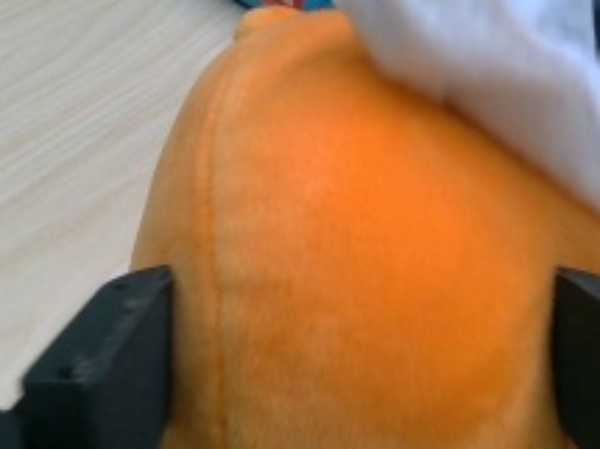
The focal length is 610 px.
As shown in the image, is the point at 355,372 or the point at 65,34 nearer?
the point at 355,372

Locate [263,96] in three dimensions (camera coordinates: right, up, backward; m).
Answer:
(-0.006, 0.020, -0.097)

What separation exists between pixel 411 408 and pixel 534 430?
0.019 m

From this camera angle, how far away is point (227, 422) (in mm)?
81

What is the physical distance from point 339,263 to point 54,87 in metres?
0.255

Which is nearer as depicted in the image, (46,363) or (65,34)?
(46,363)

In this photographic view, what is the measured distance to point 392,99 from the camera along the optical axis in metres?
0.095

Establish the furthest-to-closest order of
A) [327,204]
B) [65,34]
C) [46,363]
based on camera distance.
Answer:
[65,34] > [327,204] > [46,363]

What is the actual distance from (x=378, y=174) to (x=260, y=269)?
0.022 m

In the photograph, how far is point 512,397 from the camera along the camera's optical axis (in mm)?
83

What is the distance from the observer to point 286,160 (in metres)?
0.090

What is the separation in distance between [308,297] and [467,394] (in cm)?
2.6

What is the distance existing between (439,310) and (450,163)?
1.30 inches

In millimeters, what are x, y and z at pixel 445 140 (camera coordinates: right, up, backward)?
(26, 15, -107)

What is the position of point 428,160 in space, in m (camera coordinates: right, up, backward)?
(0.020, 0.010, -0.097)

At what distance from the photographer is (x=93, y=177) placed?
25.3cm

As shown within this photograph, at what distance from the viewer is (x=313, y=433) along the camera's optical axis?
0.259ft

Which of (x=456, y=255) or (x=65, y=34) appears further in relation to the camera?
(x=65, y=34)

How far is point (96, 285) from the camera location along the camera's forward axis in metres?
0.213

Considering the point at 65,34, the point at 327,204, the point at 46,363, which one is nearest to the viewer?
the point at 46,363

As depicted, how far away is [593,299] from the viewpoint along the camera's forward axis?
0.082 meters

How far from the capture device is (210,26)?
34.8 cm

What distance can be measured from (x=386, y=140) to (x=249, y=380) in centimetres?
4.0
